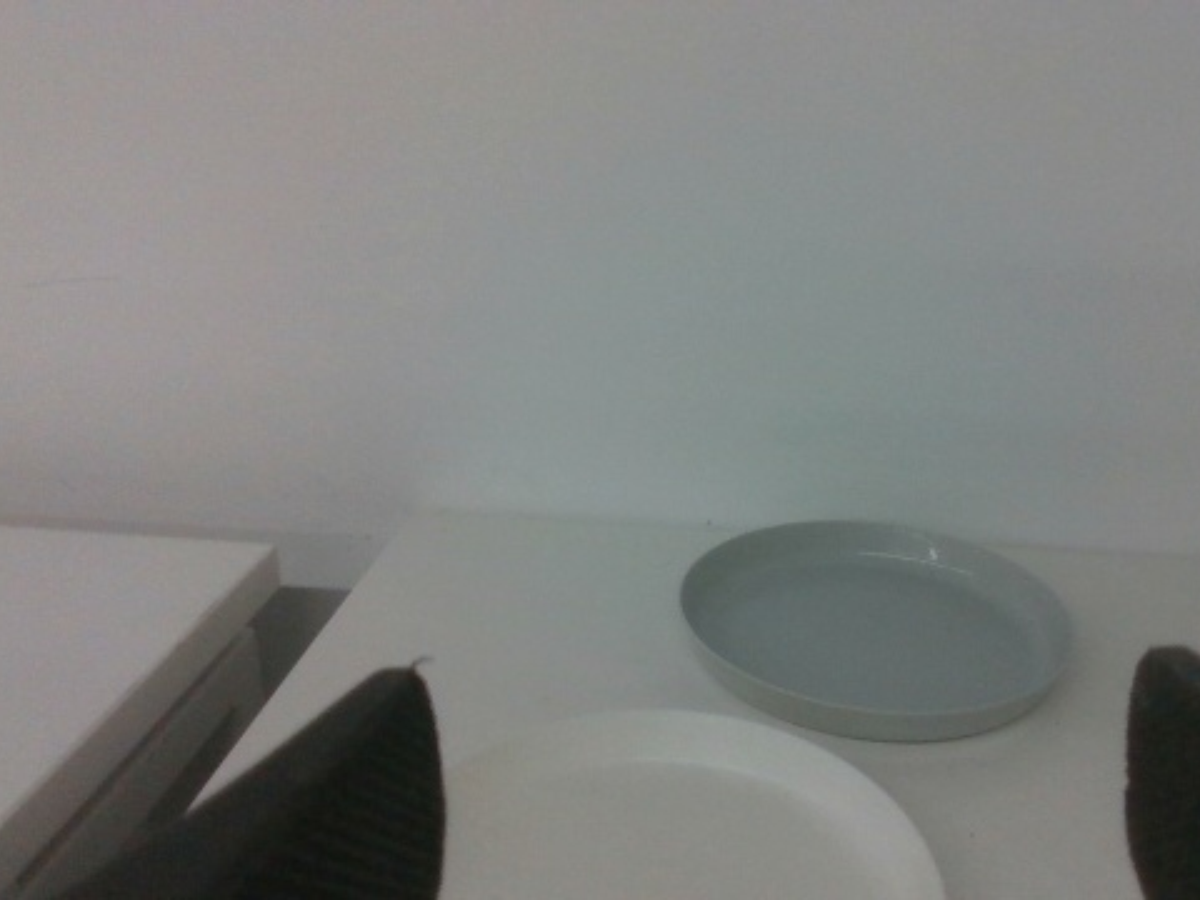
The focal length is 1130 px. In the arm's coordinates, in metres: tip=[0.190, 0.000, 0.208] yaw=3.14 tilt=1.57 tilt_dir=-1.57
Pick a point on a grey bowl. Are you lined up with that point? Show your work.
Grey bowl: pixel (873, 621)
Going straight down, the gripper lands: below the picture
Error right in the picture: about 0.073 m
Error up in the picture: about 0.386 m
Picture right, in the arm's axes = (cos(yaw), sin(yaw)) = (cos(3.14), sin(3.14)) = (-1.000, 0.002)
Picture up, in the arm's axes = (-sin(yaw), cos(yaw)) = (-0.002, -1.000)
Move = error right * picture right + error up * picture up = 0.073 * (-1.000, 0.002) + 0.386 * (-0.002, -1.000) = (-0.074, -0.386) m
Target = tip + move = (0.190, 0.000) + (-0.074, -0.386) = (0.116, -0.386) m
Length of the move = sqrt((-0.074)^2 + (-0.386)^2) = 0.393 m
Lined up (within 0.02 m)? 0.393 >= 0.02, so no
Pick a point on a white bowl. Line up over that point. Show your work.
White bowl: pixel (676, 813)
Going straight down, the gripper lands: below the picture
Error right in the picture: about -0.016 m
Error up in the picture: about 0.237 m
Picture right, in the arm's axes = (cos(yaw), sin(yaw)) = (cos(3.14), sin(3.14)) = (-1.000, 0.002)
Picture up, in the arm's axes = (-sin(yaw), cos(yaw)) = (-0.002, -1.000)
Move = error right * picture right + error up * picture up = -0.016 * (-1.000, 0.002) + 0.237 * (-0.002, -1.000) = (0.016, -0.237) m
Target = tip + move = (0.190, 0.000) + (0.016, -0.237) = (0.206, -0.237) m
Length of the move = sqrt(0.016^2 + (-0.237)^2) = 0.238 m
Lined up before moving (within 0.02 m)? 0.238 >= 0.02, so no
